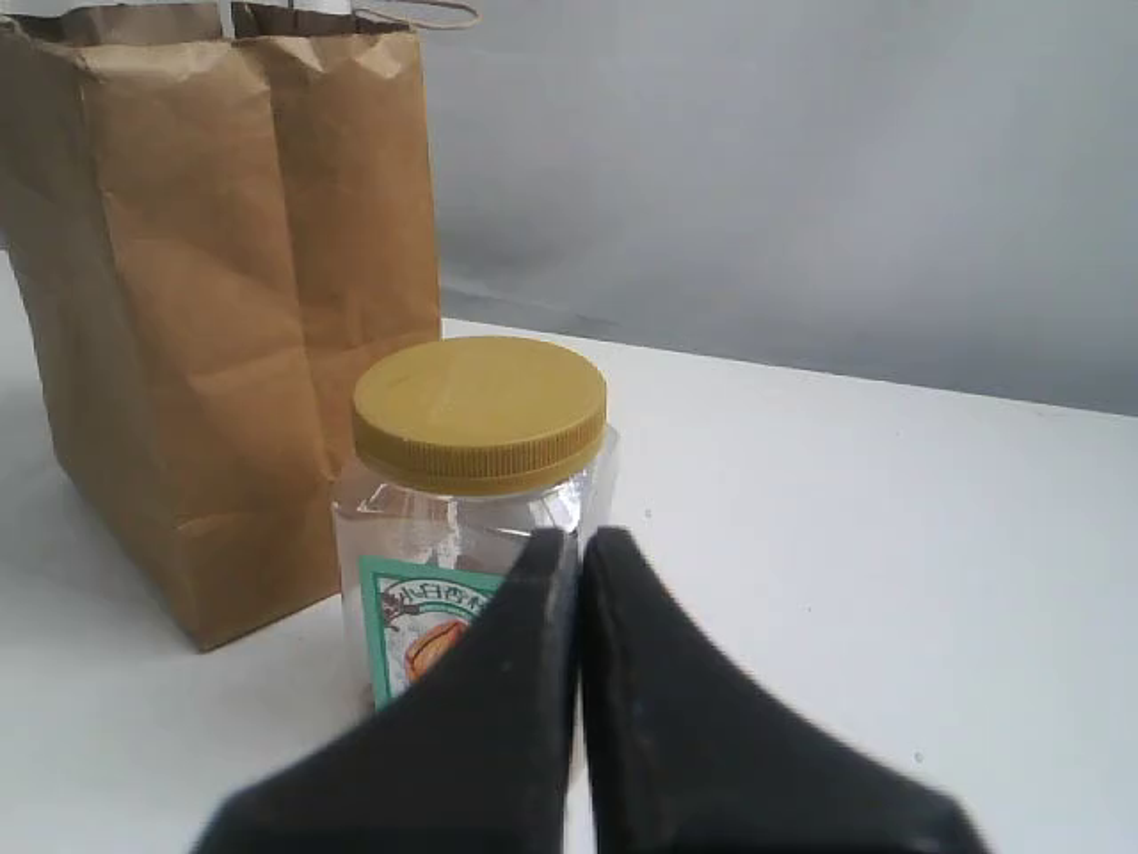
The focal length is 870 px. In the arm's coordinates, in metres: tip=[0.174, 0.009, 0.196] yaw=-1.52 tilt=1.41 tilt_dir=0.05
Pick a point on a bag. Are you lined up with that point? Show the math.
Bag: at (221, 283)
Going straight down, the gripper lands: below the image
Offset right in the image ≈ -0.141 m
Offset up in the image ≈ 0.254 m
Image right, in the arm's axes = (cos(yaw), sin(yaw)) = (cos(-1.52), sin(-1.52)) = (0.051, -0.999)
Image up, in the arm's axes = (-sin(yaw), cos(yaw)) = (0.999, 0.051)
Move = offset right × image right + offset up × image up = -0.141 × (0.051, -0.999) + 0.254 × (0.999, 0.051) = (0.247, 0.154) m
Goal = tip + move = (0.174, 0.009) + (0.247, 0.154) = (0.421, 0.163) m
Distance to move = √(0.247² + 0.154²) = 0.291 m
Lined up (within 0.02 m)? 0.291 ≥ 0.02, so no
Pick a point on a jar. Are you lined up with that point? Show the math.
Jar: at (477, 467)
Going straight down, the gripper lands: below the image
Offset right in the image ≈ -0.027 m
Offset up in the image ≈ 0.151 m
Image right, in the arm's axes = (cos(yaw), sin(yaw)) = (cos(-1.52), sin(-1.52)) = (0.051, -0.999)
Image up, in the arm's axes = (-sin(yaw), cos(yaw)) = (0.999, 0.051)
Move = offset right × image right + offset up × image up = -0.027 × (0.051, -0.999) + 0.151 × (0.999, 0.051) = (0.149, 0.035) m
Goal = tip + move = (0.174, 0.009) + (0.149, 0.035) = (0.323, 0.044) m
Distance to move = √(0.149² + 0.035²) = 0.153 m
Lined up (within 0.02 m)? 0.153 ≥ 0.02, so no
